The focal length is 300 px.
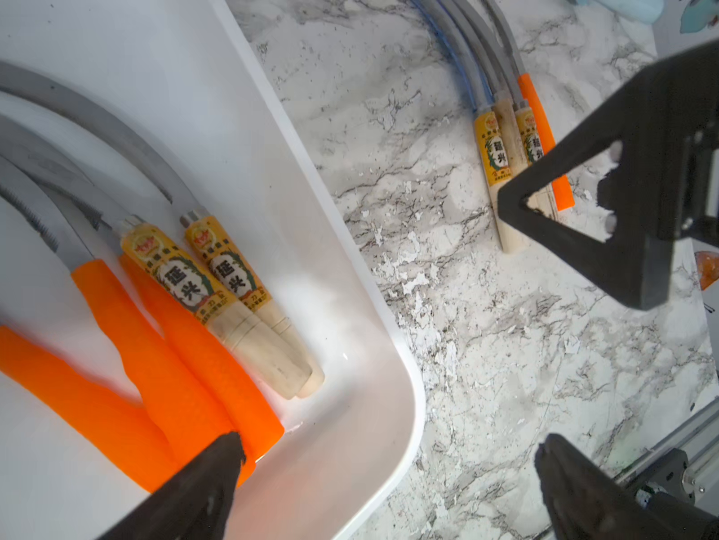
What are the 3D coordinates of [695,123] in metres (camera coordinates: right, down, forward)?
(0.085, -0.035, 0.070)

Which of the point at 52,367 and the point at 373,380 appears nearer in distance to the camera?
the point at 52,367

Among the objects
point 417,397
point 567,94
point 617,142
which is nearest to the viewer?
point 617,142

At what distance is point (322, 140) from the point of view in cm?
25.1

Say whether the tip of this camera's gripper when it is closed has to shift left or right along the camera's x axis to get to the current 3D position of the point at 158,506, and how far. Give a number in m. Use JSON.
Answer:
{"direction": "left", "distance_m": 0.051}

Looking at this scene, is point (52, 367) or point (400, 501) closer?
point (52, 367)

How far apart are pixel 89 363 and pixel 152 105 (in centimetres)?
15.8

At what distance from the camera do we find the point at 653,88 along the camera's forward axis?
0.076m

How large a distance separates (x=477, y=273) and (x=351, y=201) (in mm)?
140

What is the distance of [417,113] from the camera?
0.926ft

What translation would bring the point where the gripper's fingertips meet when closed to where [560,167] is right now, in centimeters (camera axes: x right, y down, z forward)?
(7.1, -8.9, 1.9)

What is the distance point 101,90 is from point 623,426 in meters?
0.578

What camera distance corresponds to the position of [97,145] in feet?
0.661

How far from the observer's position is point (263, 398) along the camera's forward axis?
20.5cm

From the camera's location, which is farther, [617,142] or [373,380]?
[373,380]

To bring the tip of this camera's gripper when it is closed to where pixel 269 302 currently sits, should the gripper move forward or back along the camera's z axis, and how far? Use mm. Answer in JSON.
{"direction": "forward", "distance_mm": 115}

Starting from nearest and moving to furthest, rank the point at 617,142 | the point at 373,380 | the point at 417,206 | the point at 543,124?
the point at 617,142, the point at 373,380, the point at 417,206, the point at 543,124

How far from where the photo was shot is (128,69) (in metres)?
0.211

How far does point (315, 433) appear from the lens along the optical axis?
23.1cm

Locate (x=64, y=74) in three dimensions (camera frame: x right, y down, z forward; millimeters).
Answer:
(-178, -111, 200)

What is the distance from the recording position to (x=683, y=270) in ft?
1.344

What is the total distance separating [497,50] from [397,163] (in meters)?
0.180

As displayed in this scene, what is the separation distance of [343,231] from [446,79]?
220mm

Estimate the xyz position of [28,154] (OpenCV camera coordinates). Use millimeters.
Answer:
(-184, -61, 185)

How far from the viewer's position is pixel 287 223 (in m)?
0.236

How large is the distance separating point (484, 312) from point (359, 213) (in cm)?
15.3

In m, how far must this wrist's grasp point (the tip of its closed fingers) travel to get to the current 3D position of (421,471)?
0.202
